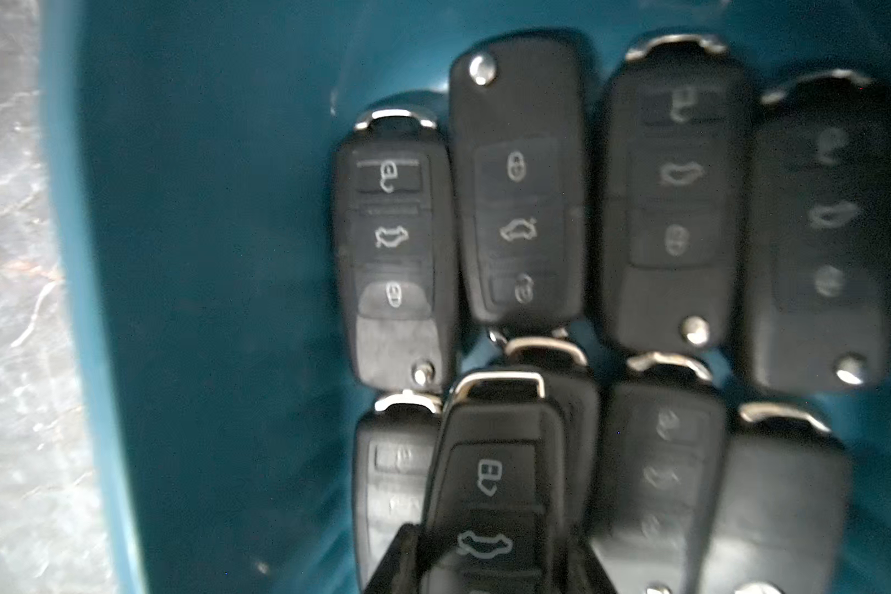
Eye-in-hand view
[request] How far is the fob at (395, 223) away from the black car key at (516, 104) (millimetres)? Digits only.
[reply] 38
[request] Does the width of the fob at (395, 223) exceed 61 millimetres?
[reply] No
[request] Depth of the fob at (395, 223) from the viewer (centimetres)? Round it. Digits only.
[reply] 9
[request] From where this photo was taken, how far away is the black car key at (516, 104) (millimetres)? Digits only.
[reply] 84
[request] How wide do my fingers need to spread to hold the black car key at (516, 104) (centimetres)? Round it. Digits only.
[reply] 3
